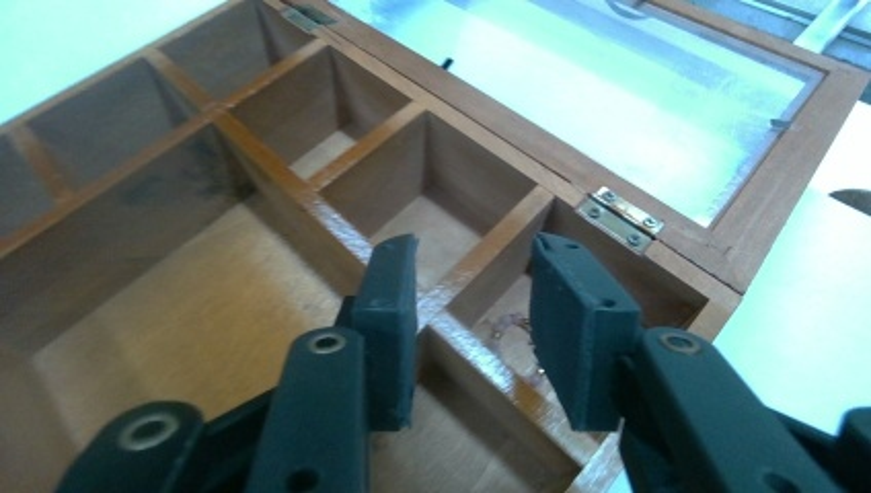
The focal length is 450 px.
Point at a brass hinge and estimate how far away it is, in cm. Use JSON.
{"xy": [615, 216], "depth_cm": 14.8}
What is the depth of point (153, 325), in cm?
19.1
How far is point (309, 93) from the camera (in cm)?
21.1
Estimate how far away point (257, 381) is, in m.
0.177
